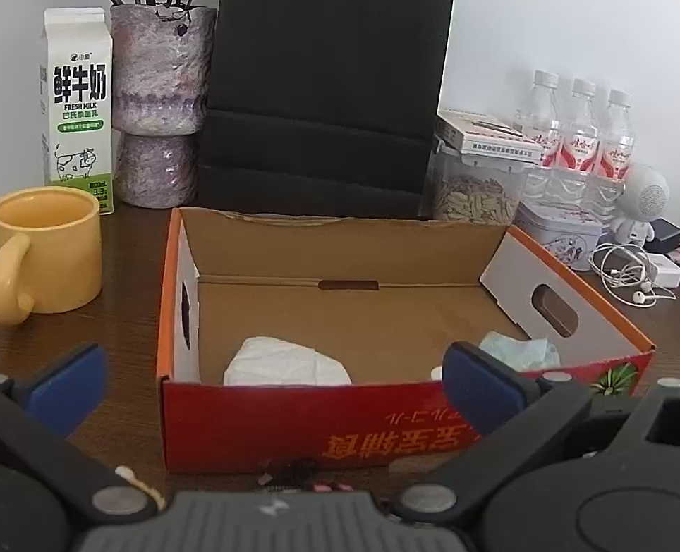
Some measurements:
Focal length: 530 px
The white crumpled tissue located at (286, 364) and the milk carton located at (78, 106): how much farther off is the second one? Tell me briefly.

13.9 cm more distance.

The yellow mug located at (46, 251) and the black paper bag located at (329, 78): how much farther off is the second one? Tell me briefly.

19.1 cm more distance.

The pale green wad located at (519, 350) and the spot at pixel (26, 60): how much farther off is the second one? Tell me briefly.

26.2 cm more distance.

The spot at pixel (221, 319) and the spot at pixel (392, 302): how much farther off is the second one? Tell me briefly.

7.2 cm more distance.

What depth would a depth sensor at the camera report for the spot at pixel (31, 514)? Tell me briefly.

Somewhere near 5.1 cm.

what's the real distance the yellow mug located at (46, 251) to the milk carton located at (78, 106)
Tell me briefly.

Roughly 21.7 cm.

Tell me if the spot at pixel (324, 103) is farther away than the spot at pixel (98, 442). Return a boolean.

true

